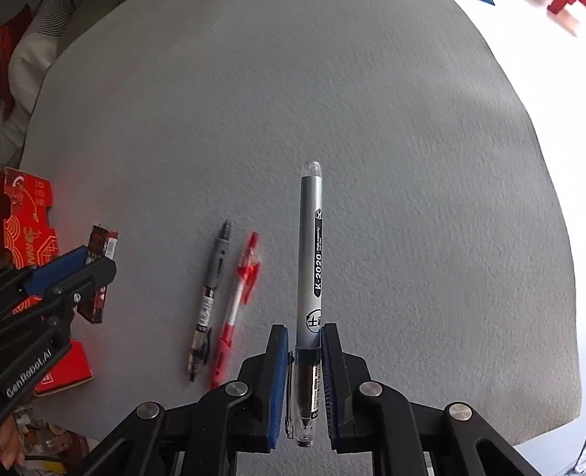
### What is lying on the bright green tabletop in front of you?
The tabletop is grey, not green; pens are on it.

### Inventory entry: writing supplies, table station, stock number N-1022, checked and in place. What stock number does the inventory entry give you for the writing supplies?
Stock number N-1022

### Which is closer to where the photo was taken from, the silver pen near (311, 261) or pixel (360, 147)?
silver pen near (311, 261)

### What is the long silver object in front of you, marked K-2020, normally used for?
It is a pen, normally used for writing.

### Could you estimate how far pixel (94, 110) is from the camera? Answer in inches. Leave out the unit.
12.5

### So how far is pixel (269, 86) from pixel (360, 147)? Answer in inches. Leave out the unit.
4.2

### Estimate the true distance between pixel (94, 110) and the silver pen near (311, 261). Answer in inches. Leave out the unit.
15.9

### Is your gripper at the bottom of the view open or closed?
It is mostly closed, with only a narrow gap between its fingers.

